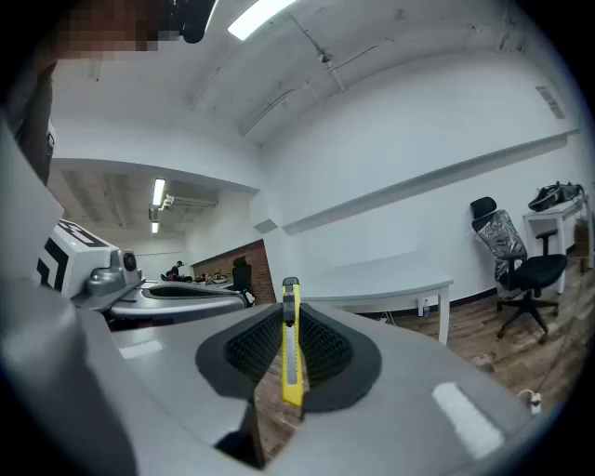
[request] Given 2 metres, is pixel (399,144) nearer the camera than that? Write 1 for yes and 0 for no.
[reply] 1
[request] What's the depth to pixel (352,180)? Measure in m. Roughly is fine.
[reply] 1.5 metres.
[request] Determine the additional camera distance of pixel (228,192) over pixel (263,176). Measure in m. Roughly is fine.
[reply] 0.9 metres.
[request] In this picture, how far from the camera is pixel (190,199)? Measure in m. Roughly is fine.
[reply] 3.0 metres.
[request] does pixel (242,125) sit further than 1 metre away from the lens
Write 1 for yes and 0 for no.
[reply] 1
[request] Range to pixel (366,229)? Measure in m. Roughly is fine.
[reply] 1.6 metres.
[request] Let me check the distance from pixel (263,176) to pixel (242,125). Measure in m. Roughly is fine.
[reply] 1.0 metres.
